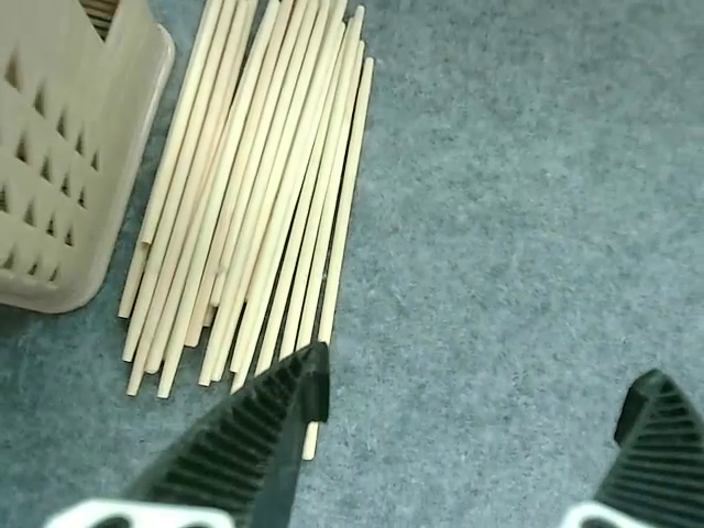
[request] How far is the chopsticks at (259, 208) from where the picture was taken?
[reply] 234 mm
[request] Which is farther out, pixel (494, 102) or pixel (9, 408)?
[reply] pixel (494, 102)
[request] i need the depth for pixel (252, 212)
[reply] 233 mm
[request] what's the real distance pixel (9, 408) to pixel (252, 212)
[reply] 130 mm
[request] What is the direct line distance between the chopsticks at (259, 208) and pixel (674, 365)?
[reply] 215 mm
